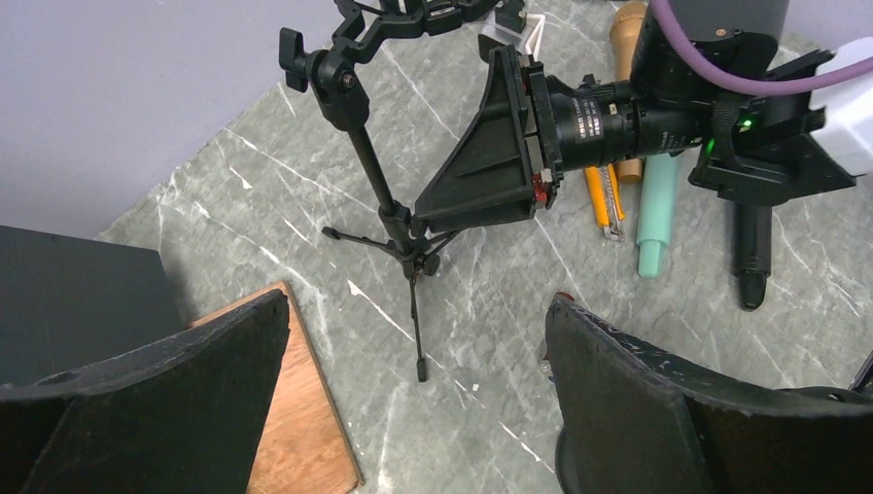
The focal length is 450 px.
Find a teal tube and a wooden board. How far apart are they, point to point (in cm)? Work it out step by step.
Teal tube: pixel (653, 244), depth ≈ 44.5 cm
Wooden board: pixel (304, 460), depth ≈ 41.3 cm
Offset in the image plane ≈ 39.7 cm
Depth offset = 44.5 - 41.3 = 3.2 cm
Total distance = √(offset in the image plane² + depth offset²) = √(39.7² + 3.2²) = 39.8 cm
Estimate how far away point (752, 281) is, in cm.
42.6
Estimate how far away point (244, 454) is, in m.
0.115
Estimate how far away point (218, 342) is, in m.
0.100
